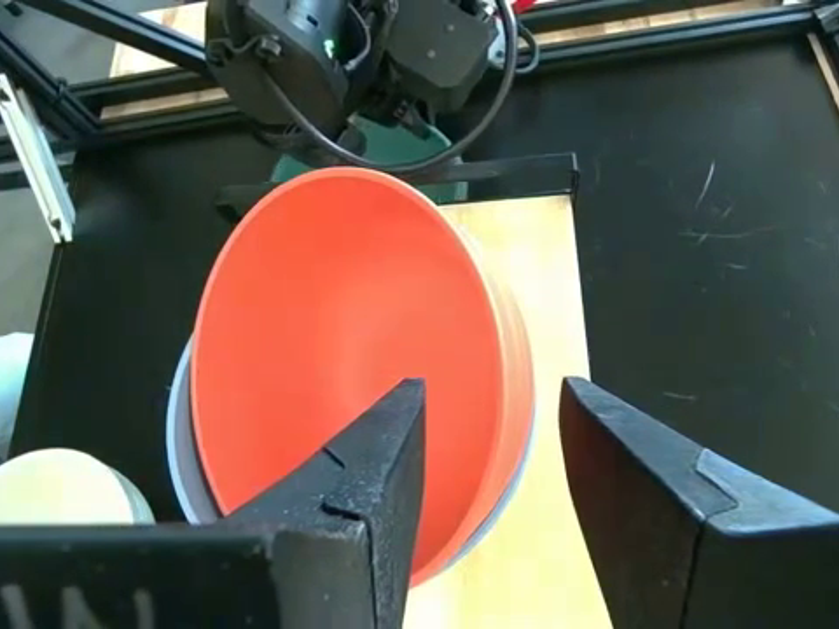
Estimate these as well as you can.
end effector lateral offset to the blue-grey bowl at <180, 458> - Left 0.117m
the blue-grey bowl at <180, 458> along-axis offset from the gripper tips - 0.094m
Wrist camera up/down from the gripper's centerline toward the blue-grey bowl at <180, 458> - Down
